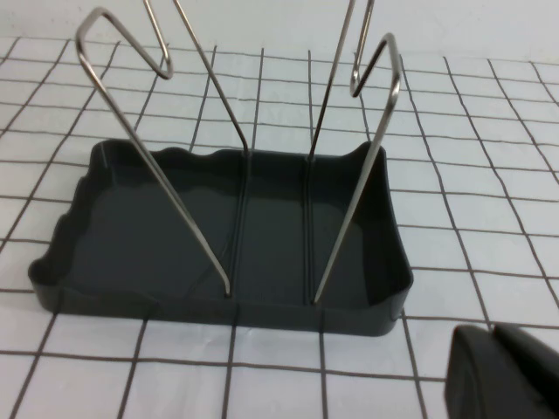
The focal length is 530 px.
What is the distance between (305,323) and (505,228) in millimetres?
214

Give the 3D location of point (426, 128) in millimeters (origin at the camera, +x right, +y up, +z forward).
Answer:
(154, 96, 553)

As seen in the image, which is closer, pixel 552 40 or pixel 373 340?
pixel 373 340

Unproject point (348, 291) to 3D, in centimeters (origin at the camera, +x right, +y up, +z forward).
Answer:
(5.0, -5.0, 38.0)

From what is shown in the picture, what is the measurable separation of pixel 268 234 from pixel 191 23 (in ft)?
1.018

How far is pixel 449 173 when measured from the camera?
0.501 metres

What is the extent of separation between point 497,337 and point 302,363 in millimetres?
239

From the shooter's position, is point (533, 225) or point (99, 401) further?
point (533, 225)

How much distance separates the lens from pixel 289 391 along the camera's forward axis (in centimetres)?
32.0

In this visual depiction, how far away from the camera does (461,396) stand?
0.354 feet

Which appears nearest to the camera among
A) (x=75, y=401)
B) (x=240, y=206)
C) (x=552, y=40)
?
(x=75, y=401)

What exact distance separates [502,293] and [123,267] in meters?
0.278

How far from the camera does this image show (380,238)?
408 millimetres

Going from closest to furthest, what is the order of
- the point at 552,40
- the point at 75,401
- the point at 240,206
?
the point at 75,401, the point at 240,206, the point at 552,40

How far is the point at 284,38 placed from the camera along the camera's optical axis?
0.623 meters

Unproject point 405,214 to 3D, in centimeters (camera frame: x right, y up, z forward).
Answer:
(10.9, 0.6, 45.1)

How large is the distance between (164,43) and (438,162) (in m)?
0.322

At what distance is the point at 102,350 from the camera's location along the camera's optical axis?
1.078ft

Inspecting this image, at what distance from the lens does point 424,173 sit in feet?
1.630

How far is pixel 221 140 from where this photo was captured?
19.92 inches

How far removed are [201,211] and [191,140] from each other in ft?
0.330

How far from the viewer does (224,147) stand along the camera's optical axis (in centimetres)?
49.9
